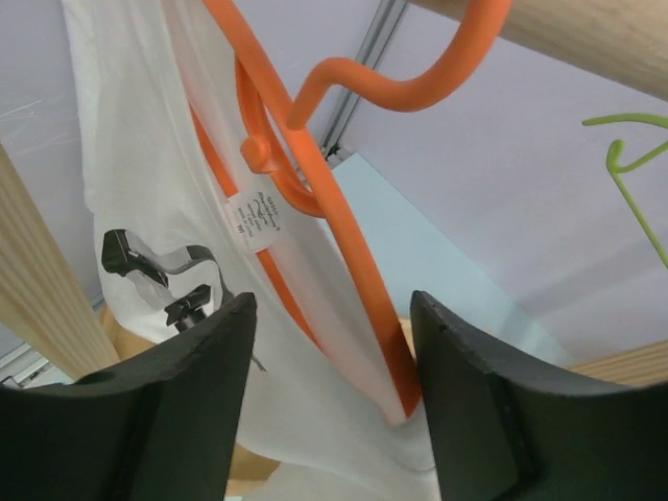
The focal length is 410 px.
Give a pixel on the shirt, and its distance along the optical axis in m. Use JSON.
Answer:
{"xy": [136, 157], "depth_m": 0.245}

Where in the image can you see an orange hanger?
[318, 188]

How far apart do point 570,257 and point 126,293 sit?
637 millimetres

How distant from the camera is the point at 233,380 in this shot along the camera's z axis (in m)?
0.119

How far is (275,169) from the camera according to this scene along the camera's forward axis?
13.7 cm

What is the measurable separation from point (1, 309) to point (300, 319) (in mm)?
158

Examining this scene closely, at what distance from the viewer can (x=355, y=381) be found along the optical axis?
0.161 metres

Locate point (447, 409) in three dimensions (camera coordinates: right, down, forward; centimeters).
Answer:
(2.8, 4.0, 10.5)

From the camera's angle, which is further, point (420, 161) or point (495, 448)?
point (420, 161)

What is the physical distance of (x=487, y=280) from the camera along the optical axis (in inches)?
31.05

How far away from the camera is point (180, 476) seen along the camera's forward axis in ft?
0.263

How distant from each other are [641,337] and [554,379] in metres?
0.750

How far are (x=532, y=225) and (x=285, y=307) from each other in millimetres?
591

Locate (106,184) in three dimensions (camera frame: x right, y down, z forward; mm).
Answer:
(-163, -49, 286)

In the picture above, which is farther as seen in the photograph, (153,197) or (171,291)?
(171,291)

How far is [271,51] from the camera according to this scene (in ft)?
1.533

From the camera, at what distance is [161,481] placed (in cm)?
7.4

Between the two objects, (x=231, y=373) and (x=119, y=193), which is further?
(x=119, y=193)

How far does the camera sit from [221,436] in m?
0.107
